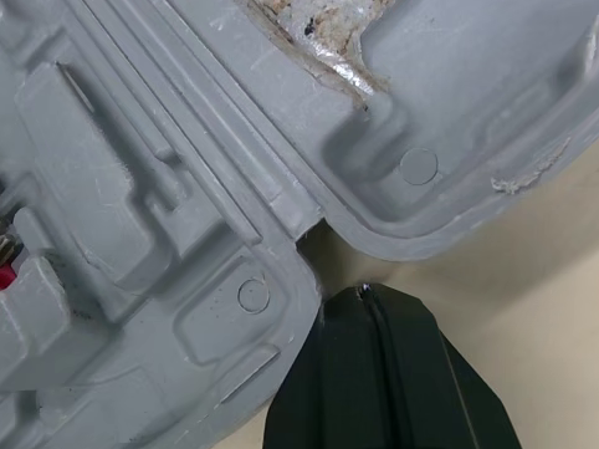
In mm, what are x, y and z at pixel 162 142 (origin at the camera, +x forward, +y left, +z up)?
(117, 32, 19)

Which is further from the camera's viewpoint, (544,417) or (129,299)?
(129,299)

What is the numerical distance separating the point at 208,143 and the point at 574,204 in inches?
3.10

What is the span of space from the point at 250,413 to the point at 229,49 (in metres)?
0.078

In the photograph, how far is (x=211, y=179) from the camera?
105 mm

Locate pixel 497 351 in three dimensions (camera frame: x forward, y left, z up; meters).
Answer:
(0.100, -0.042, -0.027)

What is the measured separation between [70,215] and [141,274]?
0.024 m

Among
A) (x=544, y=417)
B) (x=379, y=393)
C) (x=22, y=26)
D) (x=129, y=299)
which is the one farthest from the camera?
(x=22, y=26)

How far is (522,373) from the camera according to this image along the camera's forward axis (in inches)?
3.87

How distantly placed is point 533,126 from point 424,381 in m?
0.052

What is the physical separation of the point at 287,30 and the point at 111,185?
56mm

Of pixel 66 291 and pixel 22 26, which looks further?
pixel 22 26

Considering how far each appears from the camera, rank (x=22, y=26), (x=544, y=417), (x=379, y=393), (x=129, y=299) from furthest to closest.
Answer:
(x=22, y=26) → (x=129, y=299) → (x=544, y=417) → (x=379, y=393)

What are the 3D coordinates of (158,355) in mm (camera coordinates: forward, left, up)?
(115, 33, -31)

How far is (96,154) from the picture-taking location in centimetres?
12.1

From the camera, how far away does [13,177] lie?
14.0 cm

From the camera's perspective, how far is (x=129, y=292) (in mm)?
117

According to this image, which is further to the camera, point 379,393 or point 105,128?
point 105,128

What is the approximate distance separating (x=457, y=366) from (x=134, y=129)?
0.093m

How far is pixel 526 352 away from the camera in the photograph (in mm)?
99

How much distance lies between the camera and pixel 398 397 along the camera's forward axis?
6.2cm

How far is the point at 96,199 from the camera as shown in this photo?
0.390 feet

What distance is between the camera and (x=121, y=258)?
111mm
